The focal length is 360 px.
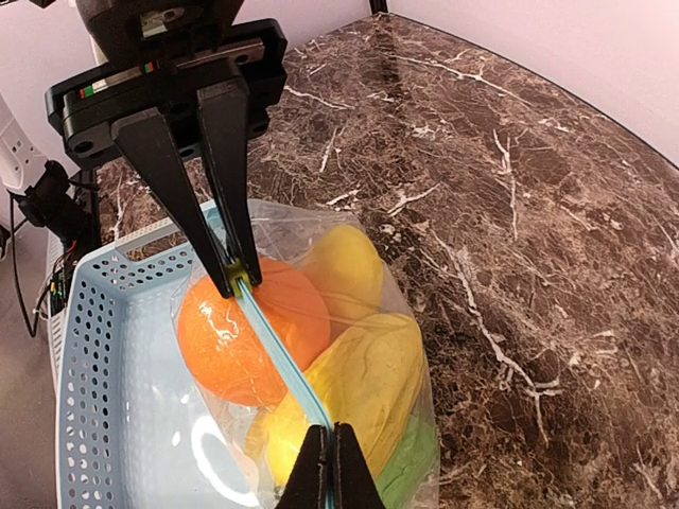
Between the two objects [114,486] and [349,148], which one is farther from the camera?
[349,148]

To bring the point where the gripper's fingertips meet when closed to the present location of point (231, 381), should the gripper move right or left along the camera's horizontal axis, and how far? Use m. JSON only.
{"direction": "left", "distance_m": 0.041}

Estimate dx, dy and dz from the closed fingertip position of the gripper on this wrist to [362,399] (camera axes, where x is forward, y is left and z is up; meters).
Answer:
(0.030, -0.011, 0.000)

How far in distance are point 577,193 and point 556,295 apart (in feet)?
0.445

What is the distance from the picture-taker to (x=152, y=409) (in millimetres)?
317

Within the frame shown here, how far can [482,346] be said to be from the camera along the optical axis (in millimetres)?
287

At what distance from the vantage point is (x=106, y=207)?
0.527 meters

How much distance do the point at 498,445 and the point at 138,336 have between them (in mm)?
379

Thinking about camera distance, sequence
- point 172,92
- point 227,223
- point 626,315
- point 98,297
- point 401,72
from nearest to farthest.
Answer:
point 172,92, point 227,223, point 626,315, point 98,297, point 401,72

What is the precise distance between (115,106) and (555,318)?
13.64 inches

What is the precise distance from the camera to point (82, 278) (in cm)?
33.5

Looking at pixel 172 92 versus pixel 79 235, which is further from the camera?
pixel 79 235

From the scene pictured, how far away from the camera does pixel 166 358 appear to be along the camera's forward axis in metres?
0.346

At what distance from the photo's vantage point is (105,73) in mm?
106

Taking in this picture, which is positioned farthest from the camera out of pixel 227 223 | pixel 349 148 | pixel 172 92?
pixel 349 148

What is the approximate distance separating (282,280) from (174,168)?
78 mm

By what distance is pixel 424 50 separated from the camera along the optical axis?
1.822 feet

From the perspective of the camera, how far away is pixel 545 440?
0.755ft

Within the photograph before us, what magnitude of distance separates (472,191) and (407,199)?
0.073 m

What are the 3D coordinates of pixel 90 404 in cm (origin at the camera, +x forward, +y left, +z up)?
(28.5, 23.6, -14.7)

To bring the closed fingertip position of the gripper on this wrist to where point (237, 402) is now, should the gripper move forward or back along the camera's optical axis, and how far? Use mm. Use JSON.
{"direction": "forward", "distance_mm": 41}

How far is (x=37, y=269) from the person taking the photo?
1.632 ft

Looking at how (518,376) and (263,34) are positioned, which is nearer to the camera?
(263,34)

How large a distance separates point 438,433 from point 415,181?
0.872 ft

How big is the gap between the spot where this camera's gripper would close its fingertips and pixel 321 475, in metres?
0.026

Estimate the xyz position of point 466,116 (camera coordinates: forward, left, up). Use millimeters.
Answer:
(440, -183, 187)

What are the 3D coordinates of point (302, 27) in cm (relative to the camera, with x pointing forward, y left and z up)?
(68.0, 5.8, 49.4)
